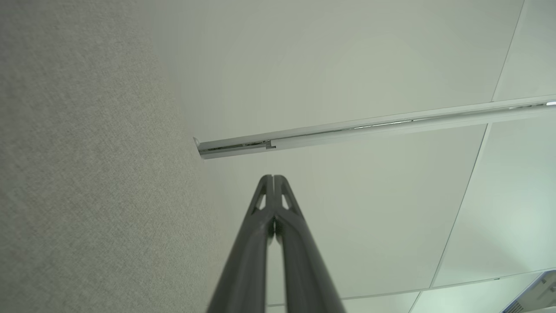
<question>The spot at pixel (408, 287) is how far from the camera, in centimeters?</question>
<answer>115.3 cm.</answer>
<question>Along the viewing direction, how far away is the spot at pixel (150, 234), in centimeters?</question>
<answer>22.6 cm.</answer>
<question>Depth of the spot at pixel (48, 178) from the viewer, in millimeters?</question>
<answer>135 mm.</answer>
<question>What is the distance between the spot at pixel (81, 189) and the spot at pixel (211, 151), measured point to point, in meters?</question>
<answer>0.592 m.</answer>
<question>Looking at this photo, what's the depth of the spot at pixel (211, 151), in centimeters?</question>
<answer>73.9 cm.</answer>
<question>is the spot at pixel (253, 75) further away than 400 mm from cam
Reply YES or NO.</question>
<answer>YES.</answer>
